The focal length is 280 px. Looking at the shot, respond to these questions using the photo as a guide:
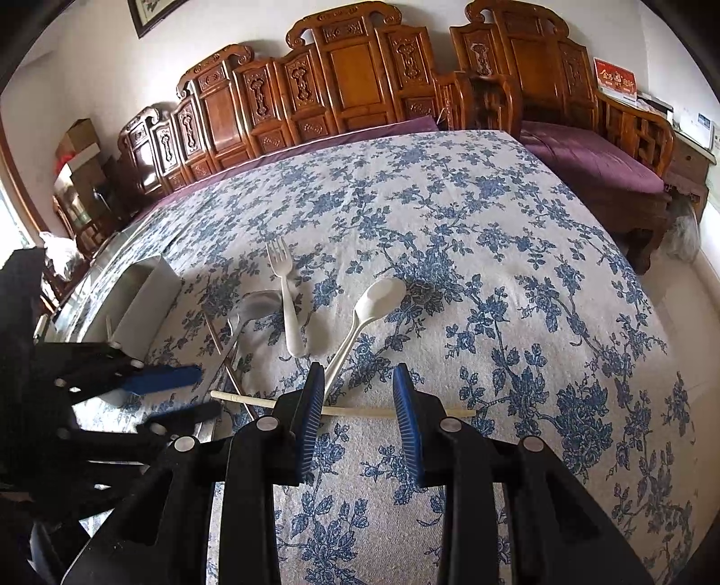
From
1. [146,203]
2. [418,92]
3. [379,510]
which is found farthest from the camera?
[146,203]

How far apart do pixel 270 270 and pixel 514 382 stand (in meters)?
0.262

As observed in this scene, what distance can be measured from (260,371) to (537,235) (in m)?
0.297

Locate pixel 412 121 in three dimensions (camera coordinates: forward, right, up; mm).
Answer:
(938, 221, 742)

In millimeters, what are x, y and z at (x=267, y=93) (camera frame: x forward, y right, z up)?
(976, -426, 988)

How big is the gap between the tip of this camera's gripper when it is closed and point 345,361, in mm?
74

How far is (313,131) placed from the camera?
107.6 cm

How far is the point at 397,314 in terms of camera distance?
0.219 m

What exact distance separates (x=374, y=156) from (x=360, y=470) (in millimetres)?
489

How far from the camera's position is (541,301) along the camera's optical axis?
190 millimetres

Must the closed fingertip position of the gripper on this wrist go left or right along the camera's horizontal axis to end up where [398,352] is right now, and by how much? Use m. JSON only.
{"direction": "right", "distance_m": 0.028}

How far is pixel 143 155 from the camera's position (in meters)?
1.205

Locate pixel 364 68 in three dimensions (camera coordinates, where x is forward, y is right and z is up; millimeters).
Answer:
(863, 26, 1000)

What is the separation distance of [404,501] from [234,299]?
251 mm

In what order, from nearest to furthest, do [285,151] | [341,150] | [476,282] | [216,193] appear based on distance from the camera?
[476,282]
[341,150]
[216,193]
[285,151]

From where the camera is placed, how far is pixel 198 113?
104.0 centimetres

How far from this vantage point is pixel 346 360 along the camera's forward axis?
202 millimetres

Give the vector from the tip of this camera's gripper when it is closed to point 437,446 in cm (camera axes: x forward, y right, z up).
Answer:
(-5.8, 2.2, -0.5)

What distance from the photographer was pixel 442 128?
84.2 centimetres

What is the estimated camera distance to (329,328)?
22.5cm

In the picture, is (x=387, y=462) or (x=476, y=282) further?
(x=476, y=282)

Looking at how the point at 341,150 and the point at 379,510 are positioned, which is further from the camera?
the point at 341,150

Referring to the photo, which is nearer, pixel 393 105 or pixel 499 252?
pixel 499 252

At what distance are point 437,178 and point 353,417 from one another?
0.332 meters

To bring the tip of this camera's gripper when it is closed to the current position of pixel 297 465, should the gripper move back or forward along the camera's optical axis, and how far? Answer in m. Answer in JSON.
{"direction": "back", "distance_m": 0.063}

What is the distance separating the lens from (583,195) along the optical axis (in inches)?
20.83

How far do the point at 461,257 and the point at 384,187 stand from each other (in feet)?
0.601
